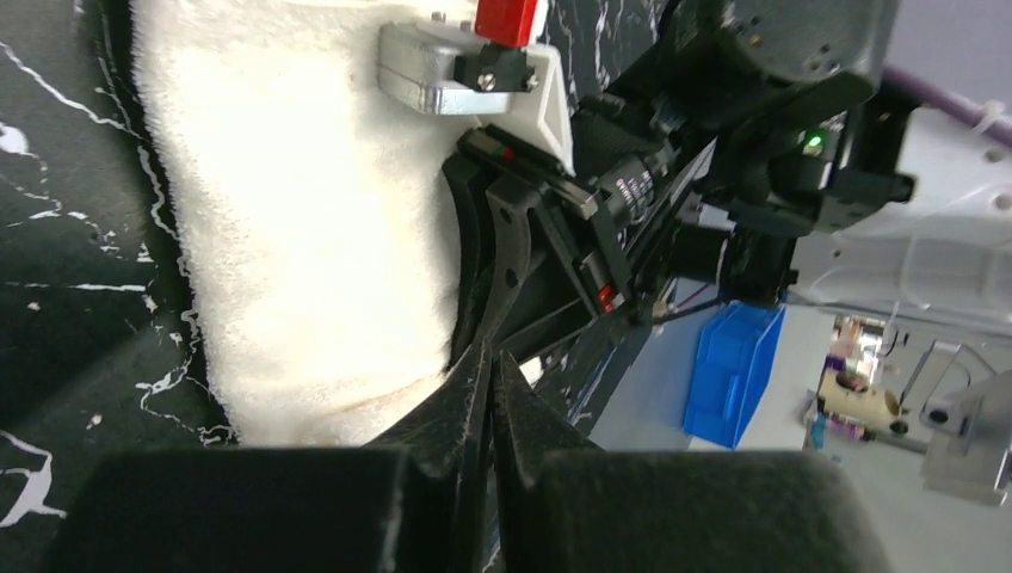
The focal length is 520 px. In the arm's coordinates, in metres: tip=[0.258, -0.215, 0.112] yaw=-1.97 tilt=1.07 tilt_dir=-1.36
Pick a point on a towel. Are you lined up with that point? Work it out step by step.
Towel: at (310, 214)
Going straight down, the gripper lands at: (317, 301)
Gap right in the picture ~ 0.002 m
Gap up in the picture ~ 0.032 m
Picture right, in the arm's axes = (cos(yaw), sin(yaw)) = (cos(-1.97), sin(-1.97)) = (-0.389, -0.921)
Picture up, in the arm's axes = (-sin(yaw), cos(yaw)) = (0.921, -0.389)
Move = gap right * picture right + gap up * picture up = 0.002 * (-0.389, -0.921) + 0.032 * (0.921, -0.389) = (0.029, -0.014) m
Goal = tip + move = (0.258, -0.215) + (0.029, -0.014) = (0.287, -0.229) m
Distance to move = sqrt(0.029**2 + (-0.014)**2) = 0.032 m
Lined up (within 0.02 m)? 0.032 >= 0.02, so no
